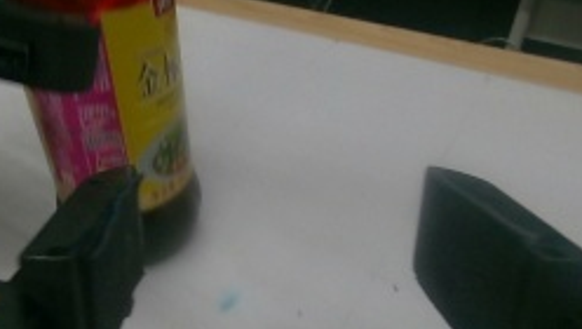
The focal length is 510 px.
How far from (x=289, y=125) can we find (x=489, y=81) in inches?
6.19

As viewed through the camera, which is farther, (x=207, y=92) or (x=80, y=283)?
(x=207, y=92)

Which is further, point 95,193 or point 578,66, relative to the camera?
point 578,66

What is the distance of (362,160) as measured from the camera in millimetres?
297

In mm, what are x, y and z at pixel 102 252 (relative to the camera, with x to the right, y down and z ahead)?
(-28, 13, 73)

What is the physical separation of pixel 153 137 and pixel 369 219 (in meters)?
0.12

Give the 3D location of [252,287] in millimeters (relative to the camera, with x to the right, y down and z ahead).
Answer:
(-17, 53, 217)

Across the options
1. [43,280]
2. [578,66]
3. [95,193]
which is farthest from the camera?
[578,66]

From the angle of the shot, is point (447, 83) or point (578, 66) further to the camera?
point (578, 66)

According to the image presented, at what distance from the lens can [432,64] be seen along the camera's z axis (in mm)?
402

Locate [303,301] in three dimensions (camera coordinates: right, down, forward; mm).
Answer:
(5, 57, 212)

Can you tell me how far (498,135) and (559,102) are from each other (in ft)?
0.23

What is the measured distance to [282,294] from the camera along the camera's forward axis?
215mm

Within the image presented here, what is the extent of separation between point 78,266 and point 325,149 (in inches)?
9.58

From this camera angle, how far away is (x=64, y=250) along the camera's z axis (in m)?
0.07

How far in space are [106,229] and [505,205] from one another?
65 mm

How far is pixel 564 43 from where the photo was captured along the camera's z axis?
5.085 feet

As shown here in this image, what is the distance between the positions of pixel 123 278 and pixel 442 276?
58 millimetres

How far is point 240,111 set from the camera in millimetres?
337

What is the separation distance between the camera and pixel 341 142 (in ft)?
1.02

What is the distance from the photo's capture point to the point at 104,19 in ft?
0.52

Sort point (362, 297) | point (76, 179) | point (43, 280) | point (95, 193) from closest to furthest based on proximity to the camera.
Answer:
point (43, 280), point (95, 193), point (76, 179), point (362, 297)

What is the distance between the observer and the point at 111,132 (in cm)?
17.9
